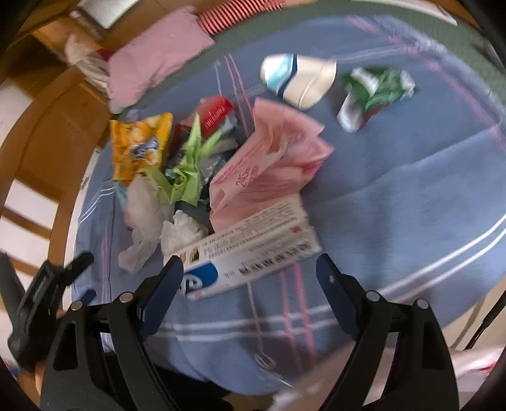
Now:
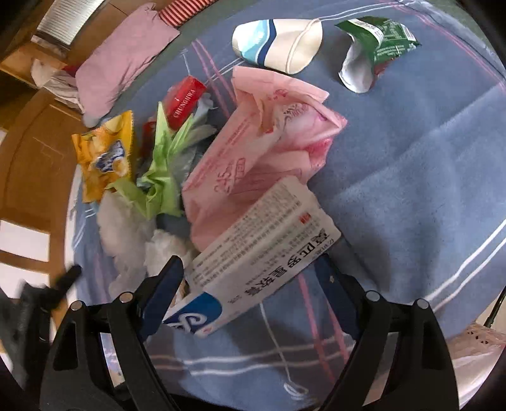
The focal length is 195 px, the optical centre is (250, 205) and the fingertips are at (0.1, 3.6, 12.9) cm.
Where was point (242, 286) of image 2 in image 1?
[238, 265]
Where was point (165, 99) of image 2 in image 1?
[198, 108]
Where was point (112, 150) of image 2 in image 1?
[147, 142]
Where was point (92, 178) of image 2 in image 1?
[127, 161]
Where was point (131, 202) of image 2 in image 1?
[158, 187]
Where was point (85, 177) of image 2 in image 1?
[118, 158]
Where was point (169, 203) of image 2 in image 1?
[191, 193]
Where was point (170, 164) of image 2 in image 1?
[198, 163]
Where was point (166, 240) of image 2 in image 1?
[183, 220]
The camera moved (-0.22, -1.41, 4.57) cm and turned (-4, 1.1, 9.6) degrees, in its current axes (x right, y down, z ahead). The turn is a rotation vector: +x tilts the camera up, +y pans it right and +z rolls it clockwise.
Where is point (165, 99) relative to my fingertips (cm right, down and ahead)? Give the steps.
Same point in image 1: (198, 108)
Lens distortion: too large to triangulate
Estimated depth ≈ 18.3 cm
Right of the camera ≈ -9.7 cm
Down from the camera ≈ -12.2 cm
From the fingertips = (right, down, depth) − fingertips = (-9.7, -12.2, 18.3) − (0.1, 3.6, 12.9) = (-9.8, -15.8, 5.4) cm
Between the fingers? no
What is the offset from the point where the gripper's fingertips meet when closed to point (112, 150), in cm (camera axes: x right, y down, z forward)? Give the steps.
Same point in image 1: (147, 142)
Lens distortion: too large to triangulate
Estimated depth ≈ 16.4 cm
Right of the camera ≈ -14.7 cm
Down from the camera ≈ -5.8 cm
From the fingertips = (right, down, depth) − fingertips = (-14.7, -5.8, 16.4) − (0.1, 3.6, 12.9) = (-14.8, -9.4, 3.5) cm
Between the fingers? no
